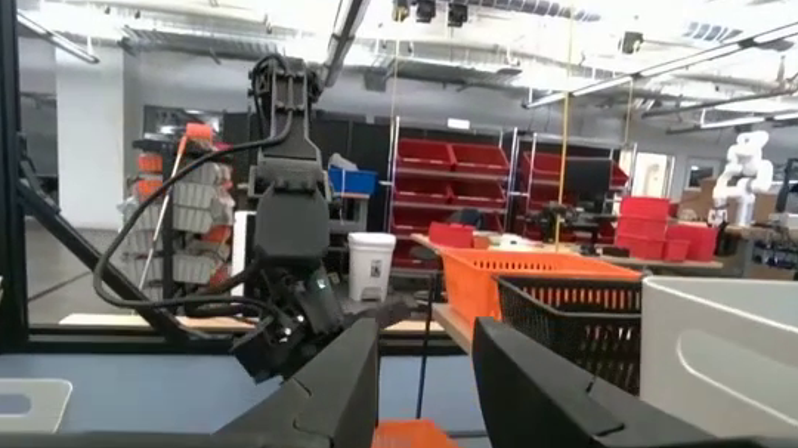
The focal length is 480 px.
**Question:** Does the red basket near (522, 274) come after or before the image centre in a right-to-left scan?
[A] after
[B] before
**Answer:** [B] before

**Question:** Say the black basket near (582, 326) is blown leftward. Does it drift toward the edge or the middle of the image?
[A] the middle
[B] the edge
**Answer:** [A] the middle

